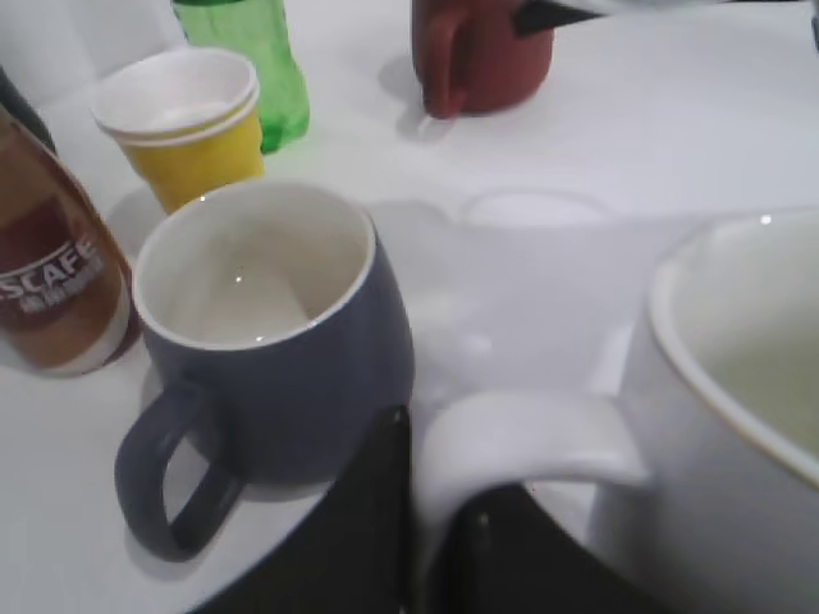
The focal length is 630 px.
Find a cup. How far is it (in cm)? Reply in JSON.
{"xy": [186, 141], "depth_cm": 26.5}
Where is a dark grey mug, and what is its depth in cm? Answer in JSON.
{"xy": [269, 299], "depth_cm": 25.6}
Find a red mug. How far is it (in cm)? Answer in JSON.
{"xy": [476, 67], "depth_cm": 36.6}
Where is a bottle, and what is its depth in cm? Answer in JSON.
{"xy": [243, 26], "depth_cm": 33.7}
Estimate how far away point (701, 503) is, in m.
0.07
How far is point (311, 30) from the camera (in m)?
0.50
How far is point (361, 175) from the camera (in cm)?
36.2
